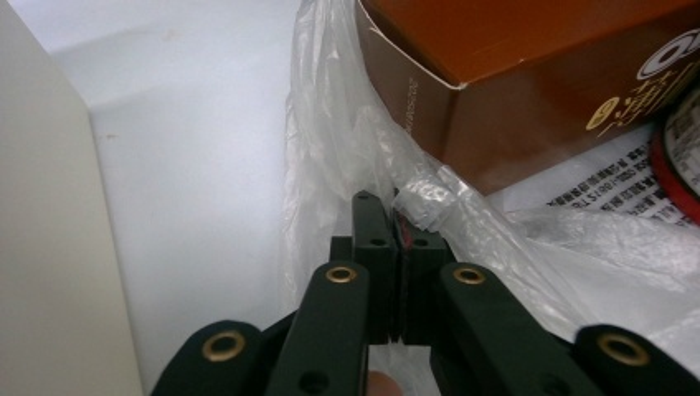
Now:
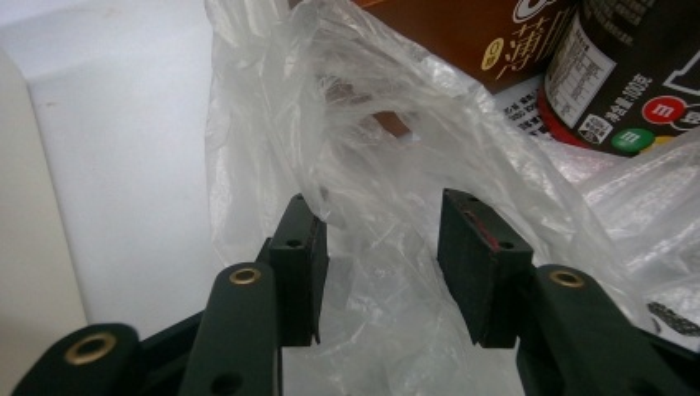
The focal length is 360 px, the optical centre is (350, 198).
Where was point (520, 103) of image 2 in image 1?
[629, 158]
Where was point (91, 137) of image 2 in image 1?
[152, 176]
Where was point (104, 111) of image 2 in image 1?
[165, 146]
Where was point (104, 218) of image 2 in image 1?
[166, 272]
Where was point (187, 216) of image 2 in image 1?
[253, 277]
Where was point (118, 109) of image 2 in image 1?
[179, 145]
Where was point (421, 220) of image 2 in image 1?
hidden
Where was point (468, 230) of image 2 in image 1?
on the gripper
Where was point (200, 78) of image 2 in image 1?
[264, 112]
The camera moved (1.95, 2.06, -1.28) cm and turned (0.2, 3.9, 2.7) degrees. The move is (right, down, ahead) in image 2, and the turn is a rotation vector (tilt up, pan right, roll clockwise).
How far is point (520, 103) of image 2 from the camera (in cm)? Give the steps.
Match in image 1: (629, 158)
Lens distortion: small
With the camera's turn undone = (629, 158) rotated by (-0.2, -3.9, -2.7) degrees = (590, 149)
Parallax in x = 590 - 520 = 70 px
Pixels from centre = 590 - 350 = 240 px
Depth = (focal length * move right - pixels from centre * move ahead) / parallax = (360 * 1.95 - 240 * (-1.28)) / 70 = (702 - (-307.2)) / 70 = 1009.2 / 70 = 14.4 cm
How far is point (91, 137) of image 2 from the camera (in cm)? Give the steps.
Match in image 1: (152, 176)
Lens distortion: small
With the camera's turn undone = (152, 176) rotated by (-0.2, -3.9, -2.7) degrees = (118, 187)
Parallax in y = 187 - 137 = 50 px
Pixels from centre = 187 - 198 = -11 px
Depth = (focal length * move down - pixels from centre * move ahead) / parallax = (360 * 2.06 - (-11) * (-1.28)) / 50 = (741.6 - 14.08) / 50 = 727.52 / 50 = 14.6 cm
